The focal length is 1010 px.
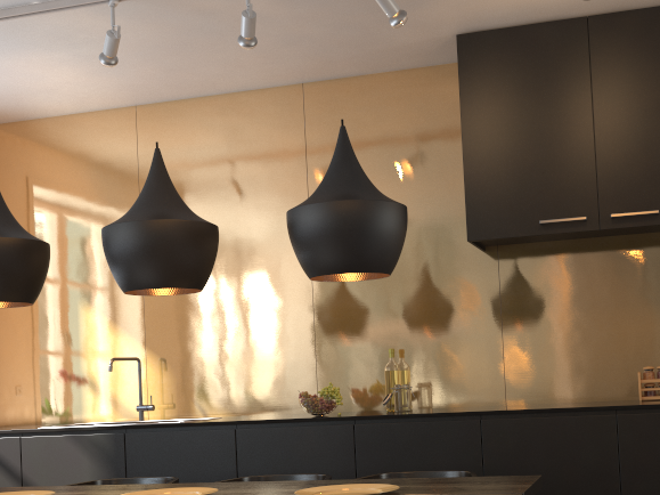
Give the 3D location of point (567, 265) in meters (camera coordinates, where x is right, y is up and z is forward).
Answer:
(1.27, -0.09, 5.35)

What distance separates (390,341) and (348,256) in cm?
241

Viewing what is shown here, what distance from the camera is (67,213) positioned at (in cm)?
633

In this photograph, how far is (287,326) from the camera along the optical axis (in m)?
5.80

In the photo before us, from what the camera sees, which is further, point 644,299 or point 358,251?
point 644,299

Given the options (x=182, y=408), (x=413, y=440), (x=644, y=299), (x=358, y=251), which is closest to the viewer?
(x=358, y=251)

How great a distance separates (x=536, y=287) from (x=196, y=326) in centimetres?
200

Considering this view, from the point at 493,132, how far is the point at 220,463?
7.08 feet

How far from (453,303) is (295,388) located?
1.03 metres

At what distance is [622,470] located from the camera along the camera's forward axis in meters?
4.47

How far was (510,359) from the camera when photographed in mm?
5383

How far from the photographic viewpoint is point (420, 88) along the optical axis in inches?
225

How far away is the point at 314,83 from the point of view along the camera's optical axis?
5.92 metres

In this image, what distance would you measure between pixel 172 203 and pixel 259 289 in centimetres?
233

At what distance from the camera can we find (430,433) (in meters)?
4.77

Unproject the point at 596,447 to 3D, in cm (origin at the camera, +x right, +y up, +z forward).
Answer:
(122, -92, 452)

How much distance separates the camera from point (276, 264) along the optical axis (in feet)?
19.2

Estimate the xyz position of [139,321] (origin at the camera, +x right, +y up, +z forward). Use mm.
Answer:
(-1142, -445, 6101)

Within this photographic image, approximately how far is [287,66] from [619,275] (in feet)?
6.94

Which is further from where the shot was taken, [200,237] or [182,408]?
[182,408]

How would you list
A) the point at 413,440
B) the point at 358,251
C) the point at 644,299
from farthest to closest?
the point at 644,299 > the point at 413,440 > the point at 358,251

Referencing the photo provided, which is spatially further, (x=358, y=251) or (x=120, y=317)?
(x=120, y=317)

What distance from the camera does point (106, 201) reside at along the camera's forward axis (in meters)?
6.25
